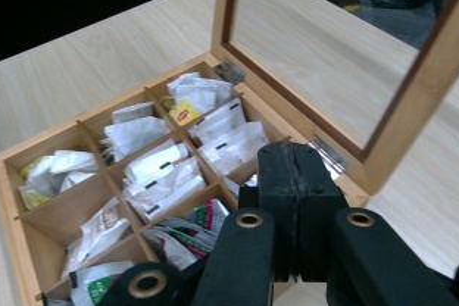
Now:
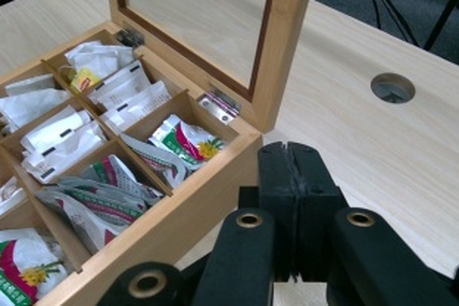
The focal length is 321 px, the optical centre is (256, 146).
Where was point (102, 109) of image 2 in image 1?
[198, 143]
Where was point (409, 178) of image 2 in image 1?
out of view
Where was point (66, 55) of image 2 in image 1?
[168, 85]
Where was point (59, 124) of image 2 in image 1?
[159, 155]
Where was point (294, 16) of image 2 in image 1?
[441, 92]
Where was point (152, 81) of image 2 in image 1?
[248, 119]
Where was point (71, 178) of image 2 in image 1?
[175, 220]
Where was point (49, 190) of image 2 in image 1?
[154, 229]
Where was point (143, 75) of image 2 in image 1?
[240, 113]
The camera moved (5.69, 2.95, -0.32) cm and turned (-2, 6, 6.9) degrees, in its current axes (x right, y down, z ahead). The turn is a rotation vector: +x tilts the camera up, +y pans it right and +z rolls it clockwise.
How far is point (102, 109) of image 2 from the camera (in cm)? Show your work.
In image 1: (198, 143)
Lens distortion: small
Without the rotation = (198, 143) rotated by (2, -6, -6.9) degrees = (162, 141)
Shift in x = 162 − 102 = 60 px
Pixels from centre = 162 − 256 = -94 px
Depth = (focal length × move right − pixels from centre × move ahead) ÷ shift = (321 × 5.69 − (-94) × (-0.32)) ÷ 60 = (1826.49 − 30.08) ÷ 60 = 1796.41 ÷ 60 = 29.9 cm
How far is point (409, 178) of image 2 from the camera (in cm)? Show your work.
In image 1: out of view, so can't triangulate
Depth by eye ≈ 30.2 cm
